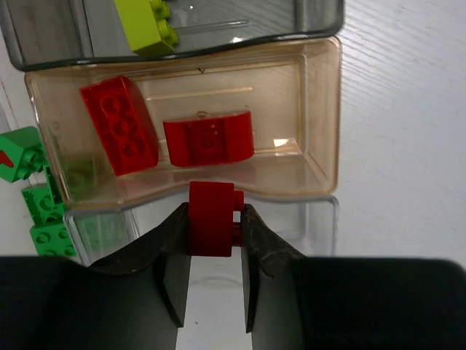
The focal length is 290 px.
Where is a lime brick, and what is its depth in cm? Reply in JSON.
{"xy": [149, 16], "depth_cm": 15.6}
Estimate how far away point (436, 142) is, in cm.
20.6
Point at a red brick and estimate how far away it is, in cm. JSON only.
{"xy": [208, 232], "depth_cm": 13.0}
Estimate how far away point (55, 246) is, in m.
0.228
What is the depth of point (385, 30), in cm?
18.4
